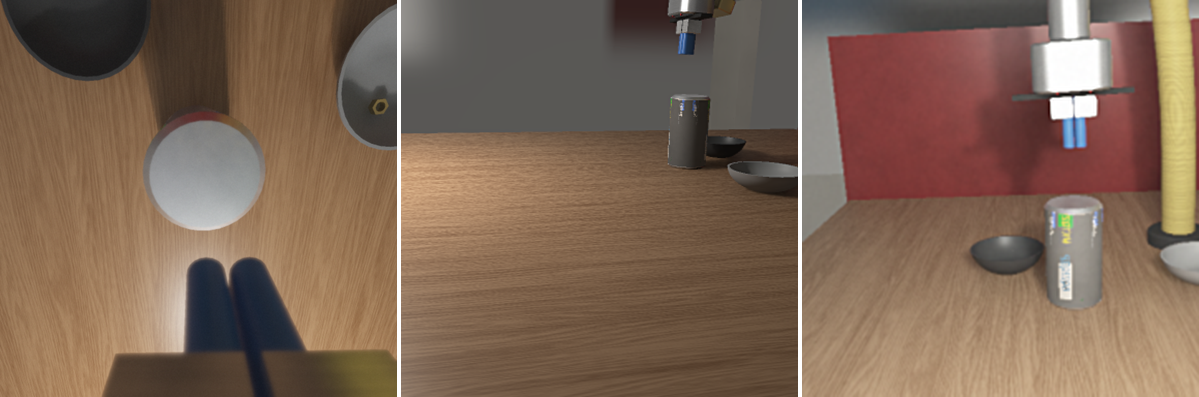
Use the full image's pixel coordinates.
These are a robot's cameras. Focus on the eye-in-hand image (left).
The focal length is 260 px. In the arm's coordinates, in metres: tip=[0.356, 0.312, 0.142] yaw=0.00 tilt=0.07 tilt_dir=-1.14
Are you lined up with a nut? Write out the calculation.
Nut: pixel (380, 109)
Going straight down, the gripper lands at: (208, 204)
Error right in the image ≈ 0.168 m
Error up in the image ≈ 0.045 m
Image right, in the arm's axes = (cos(yaw), sin(yaw)) = (cos(0.00), sin(0.00)) = (1.000, 0.000)
Image up, in the arm's axes = (-sin(yaw), cos(yaw)) = (0.000, 1.000)
Move = error right × image right + error up × image up = 0.168 × (1.000, 0.000) + 0.045 × (0.000, 1.000) = (0.168, 0.045) m
Target = tip + move = (0.356, 0.312) + (0.168, 0.045) = (0.524, 0.357) m
Length of the move = √(0.168² + 0.045²) = 0.174 m
Lined up (within 0.02 m)? 0.174 ≥ 0.02, so no
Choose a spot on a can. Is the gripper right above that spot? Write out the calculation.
Can: pixel (203, 169)
Going straight down, the gripper lands at: (208, 204)
Error right in the image ≈ -0.003 m
Error up in the image ≈ 0.019 m
Image right, in the arm's axes = (cos(yaw), sin(yaw)) = (cos(0.00), sin(0.00)) = (1.000, 0.000)
Image up, in the arm's axes = (-sin(yaw), cos(yaw)) = (0.000, 1.000)
Move = error right × image right + error up × image up = -0.003 × (1.000, 0.000) + 0.019 × (0.000, 1.000) = (-0.003, 0.019) m
Target = tip + move = (0.356, 0.312) + (-0.003, 0.019) = (0.353, 0.331) m
Length of the move = √((-0.003)² + 0.019²) = 0.019 m
Lined up (within 0.02 m)? 0.019 < 0.02, so yes
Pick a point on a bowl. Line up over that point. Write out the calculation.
Bowl: pixel (80, 34)
Going straight down, the gripper lands at: (208, 204)
Error right in the image ≈ -0.096 m
Error up in the image ≈ 0.101 m
Image right, in the arm's axes = (cos(yaw), sin(yaw)) = (cos(0.00), sin(0.00)) = (1.000, 0.000)
Image up, in the arm's axes = (-sin(yaw), cos(yaw)) = (0.000, 1.000)
Move = error right × image right + error up × image up = -0.096 × (1.000, 0.000) + 0.101 × (0.000, 1.000) = (-0.096, 0.101) m
Target = tip + move = (0.356, 0.312) + (-0.096, 0.101) = (0.260, 0.413) m
Length of the move = √((-0.096)² + 0.101²) = 0.139 m
Lined up before moving (within 0.02 m)? 0.139 ≥ 0.02, so no
